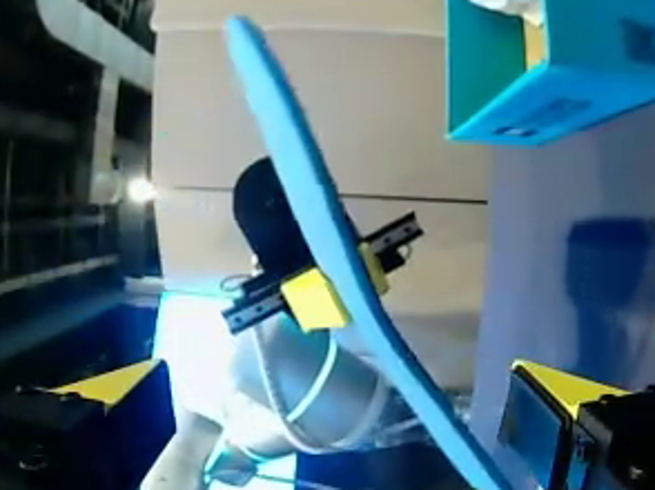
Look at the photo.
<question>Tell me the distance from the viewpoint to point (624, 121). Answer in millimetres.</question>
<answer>415</answer>
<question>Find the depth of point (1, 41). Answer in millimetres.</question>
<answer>3265</answer>
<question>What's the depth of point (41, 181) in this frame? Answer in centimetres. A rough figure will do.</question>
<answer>428</answer>
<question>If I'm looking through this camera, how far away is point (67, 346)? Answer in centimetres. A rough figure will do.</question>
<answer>475</answer>
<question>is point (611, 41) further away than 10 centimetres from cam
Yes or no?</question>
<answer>yes</answer>
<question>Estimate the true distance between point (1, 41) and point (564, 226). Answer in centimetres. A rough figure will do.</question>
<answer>467</answer>
